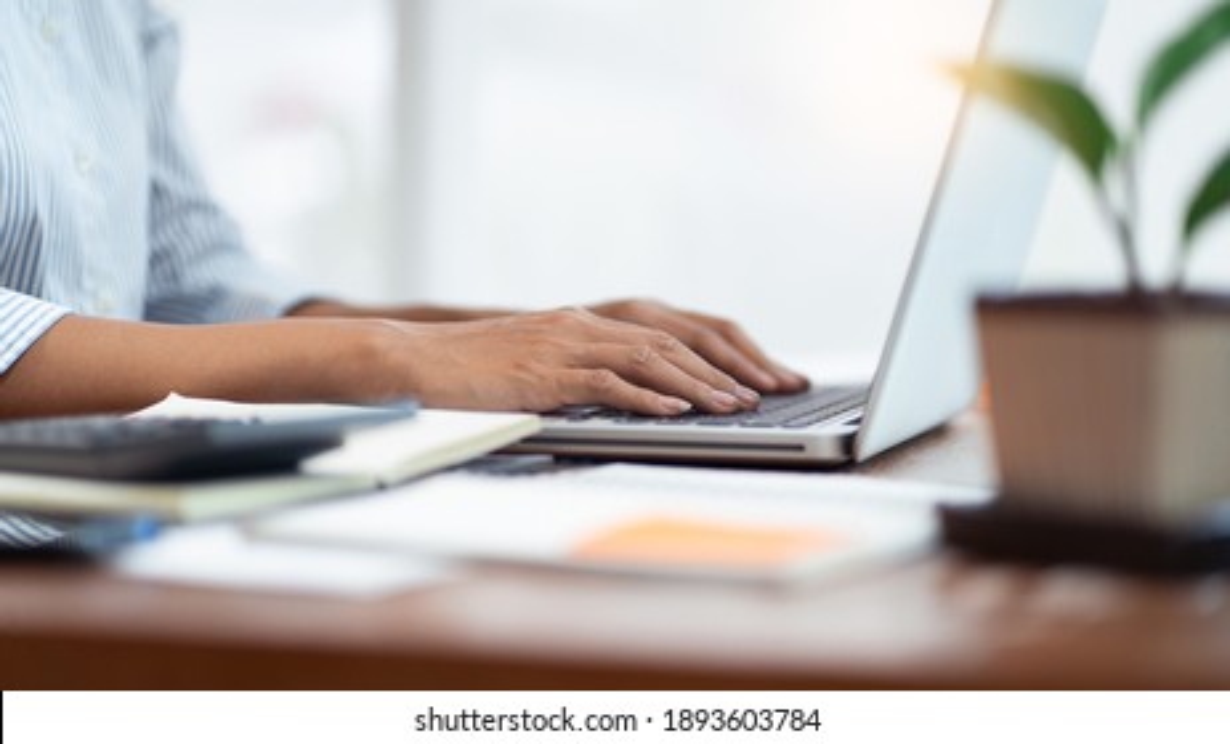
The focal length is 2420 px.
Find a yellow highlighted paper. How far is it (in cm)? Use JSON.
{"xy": [705, 546], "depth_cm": 85.2}
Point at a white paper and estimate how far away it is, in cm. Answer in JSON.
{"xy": [617, 503], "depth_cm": 92.8}
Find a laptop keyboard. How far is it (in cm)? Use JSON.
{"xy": [758, 418], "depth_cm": 114.6}
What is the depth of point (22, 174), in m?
1.397
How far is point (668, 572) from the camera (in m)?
0.833
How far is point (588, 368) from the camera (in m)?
1.174
